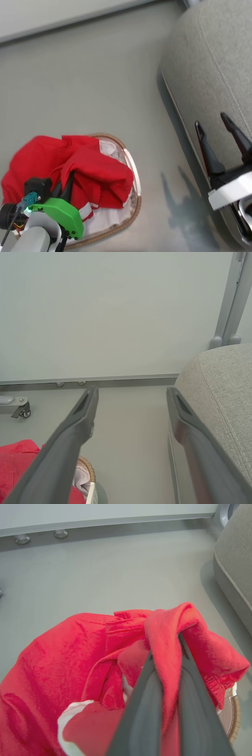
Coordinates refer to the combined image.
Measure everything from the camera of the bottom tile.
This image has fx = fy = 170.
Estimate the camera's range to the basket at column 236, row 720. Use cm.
about 22.4 centimetres

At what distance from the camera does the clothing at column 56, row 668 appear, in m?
about 0.243 metres

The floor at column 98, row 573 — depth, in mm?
about 518 millimetres

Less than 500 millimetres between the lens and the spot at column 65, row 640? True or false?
true

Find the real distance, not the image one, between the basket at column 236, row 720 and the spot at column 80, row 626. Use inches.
about 10.5 inches

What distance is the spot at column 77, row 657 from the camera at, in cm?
about 25.2 centimetres

